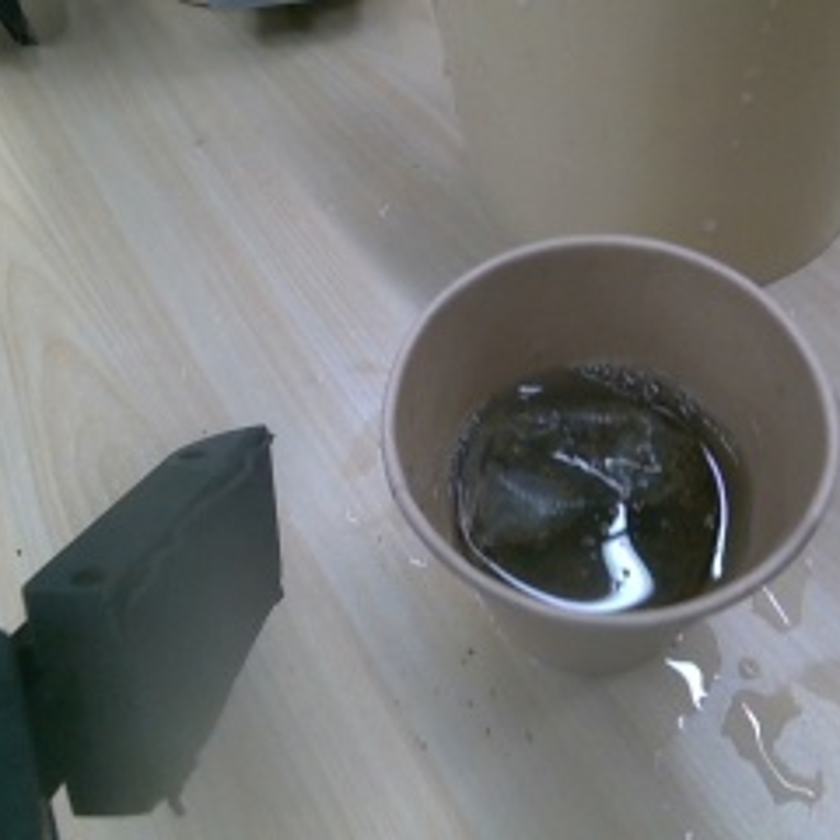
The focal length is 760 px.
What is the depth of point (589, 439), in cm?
16.3
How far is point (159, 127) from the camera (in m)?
0.302
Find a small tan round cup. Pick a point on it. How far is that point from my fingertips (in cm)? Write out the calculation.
Where the fingertips would meet: at (559, 463), depth ~ 11.2 cm
Small tan round cup: at (586, 299), depth ~ 15.5 cm
Ahead = object depth - fingertip depth = 15.5 - 11.2 = 4.3 cm
Right of the fingertips ~ 0.9 cm
Down from the fingertips ~ -3.1 cm
Distance = sqrt(ahead**2 + right**2 + down**2) = sqrt(4.3**2 + 0.9**2 + (-3.1)**2) = 5.4 cm
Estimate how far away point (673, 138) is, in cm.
18.5
